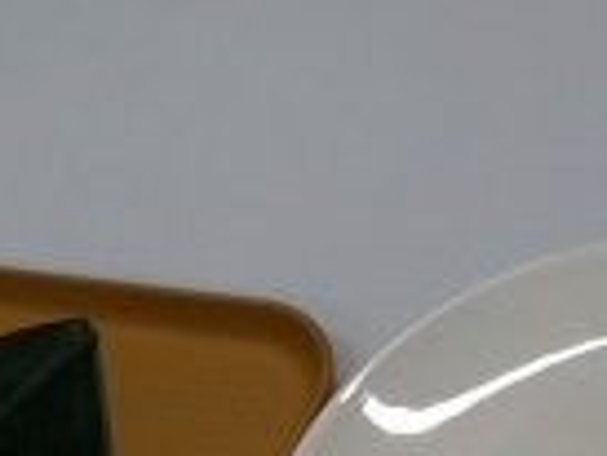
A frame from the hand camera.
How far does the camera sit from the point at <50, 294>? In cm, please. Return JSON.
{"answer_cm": 33.1}
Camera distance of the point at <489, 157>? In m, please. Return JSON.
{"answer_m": 0.347}
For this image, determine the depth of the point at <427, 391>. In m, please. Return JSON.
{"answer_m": 0.246}
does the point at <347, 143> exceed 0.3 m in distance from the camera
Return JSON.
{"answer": true}
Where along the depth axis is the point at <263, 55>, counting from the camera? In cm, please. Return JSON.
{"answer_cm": 45.2}
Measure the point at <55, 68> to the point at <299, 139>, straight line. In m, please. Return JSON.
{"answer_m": 0.157}
